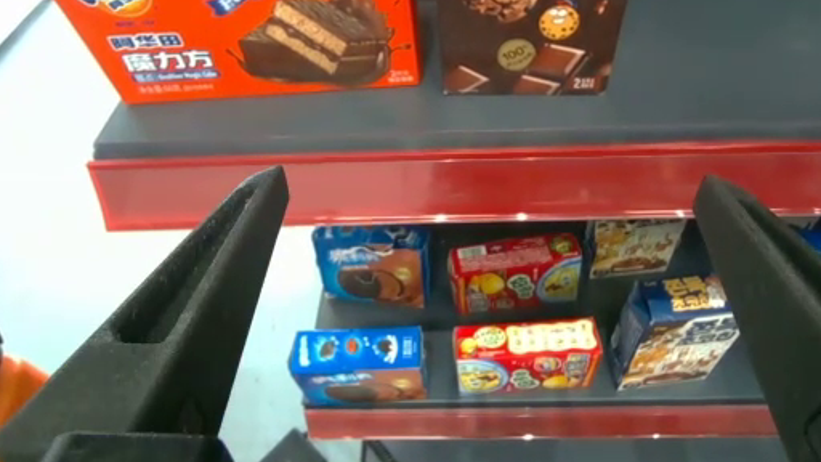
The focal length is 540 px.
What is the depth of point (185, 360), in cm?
8.1
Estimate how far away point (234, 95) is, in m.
0.291
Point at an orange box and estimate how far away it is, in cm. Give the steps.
Position in the image: (244, 10)
Edge pixels: (66, 13), (412, 13)
Apparent size = 412 - 66 = 346 px
True size ~ 16.6 cm
Distance from the camera = focal length * true size / apparent size = 540 * 16.6 / 346 = 25.9 cm
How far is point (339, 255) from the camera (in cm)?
61.9
